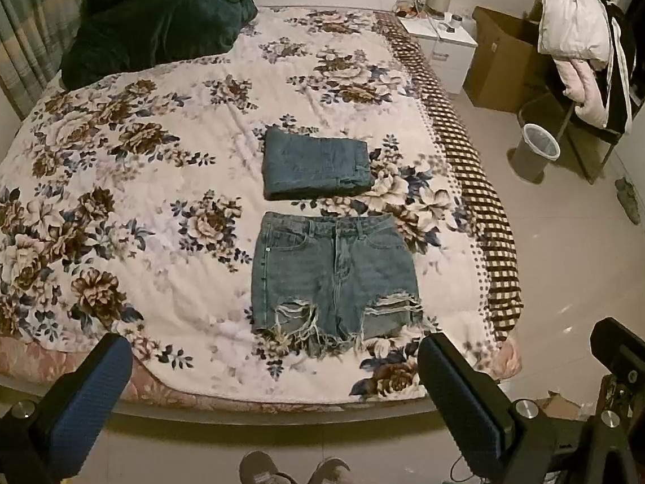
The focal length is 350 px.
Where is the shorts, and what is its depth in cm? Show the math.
Location: (332, 282)
Opposite edges: (252, 283), (417, 287)
Span in pixels = sqrt((417 - 252)^2 + (287 - 283)^2) = 165 px
True span: about 41.2 cm
Depth = focal length * true span / span in pixels = 350 * 41.2 / 165 = 87.4 cm
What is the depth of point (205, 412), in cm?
74.1
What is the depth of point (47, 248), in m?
0.885
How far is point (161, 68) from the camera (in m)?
1.348
